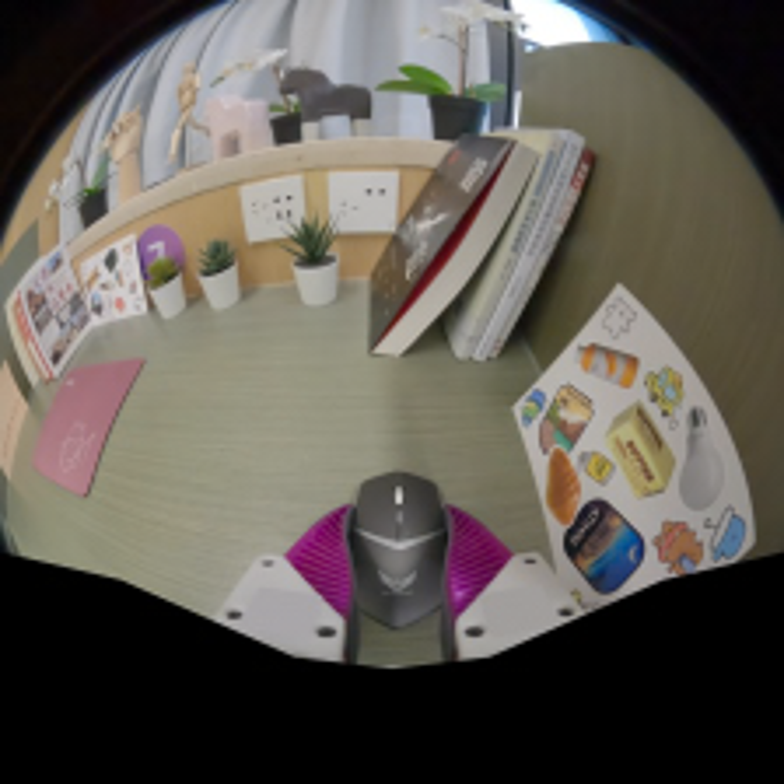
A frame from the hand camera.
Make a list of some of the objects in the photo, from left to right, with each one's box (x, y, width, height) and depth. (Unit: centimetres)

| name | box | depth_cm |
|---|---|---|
| purple round sticker | [136, 224, 50, 56] | 33.0 |
| small potted succulent | [147, 256, 39, 62] | 33.6 |
| small potted succulent | [200, 238, 42, 74] | 34.2 |
| white power outlet | [242, 175, 62, 67] | 32.7 |
| small potted succulent | [280, 214, 60, 90] | 33.6 |
| white power outlet | [329, 172, 70, 62] | 33.5 |
| book | [368, 133, 168, 224] | 22.6 |
| book | [444, 130, 120, 230] | 27.9 |
| book | [472, 130, 112, 230] | 25.9 |
| book | [490, 147, 105, 210] | 15.3 |

